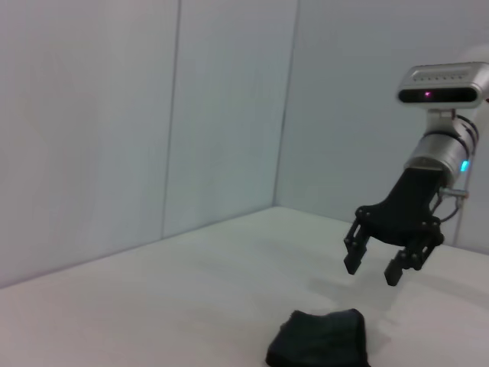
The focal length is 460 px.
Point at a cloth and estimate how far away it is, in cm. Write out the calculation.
Pixel: (321, 341)
Endpoints: (274, 337), (365, 337)
Span in pixels = 365 − 274 = 91 px
Real span ≈ 9.6 cm
Depth = focal length × real span ÷ span in pixels = 460 × 9.6 ÷ 91 = 48.5 cm
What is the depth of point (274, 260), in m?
0.723
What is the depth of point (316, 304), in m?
0.585
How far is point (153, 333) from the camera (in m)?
0.478
